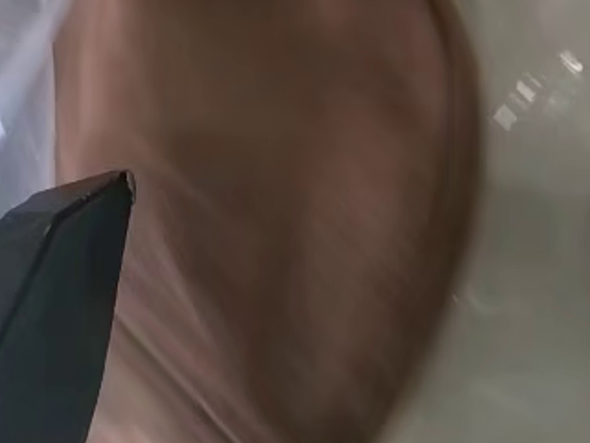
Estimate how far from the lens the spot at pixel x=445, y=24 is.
Depth: 10.1 cm.
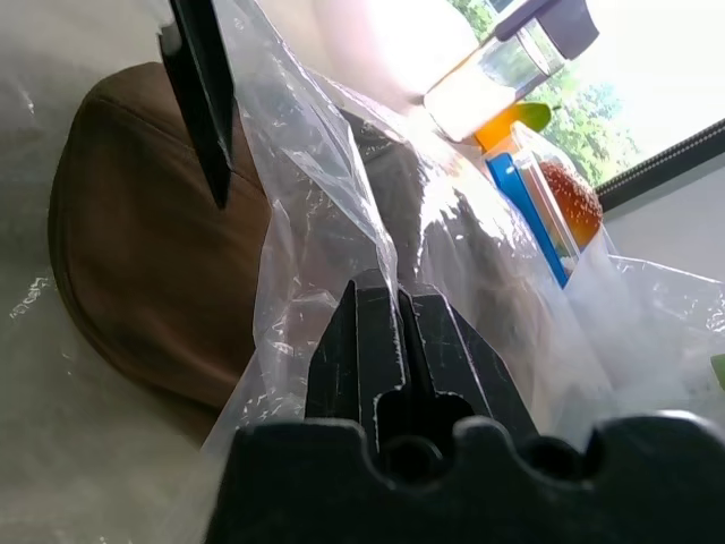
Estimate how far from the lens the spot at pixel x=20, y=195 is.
Depth: 13.3 cm.
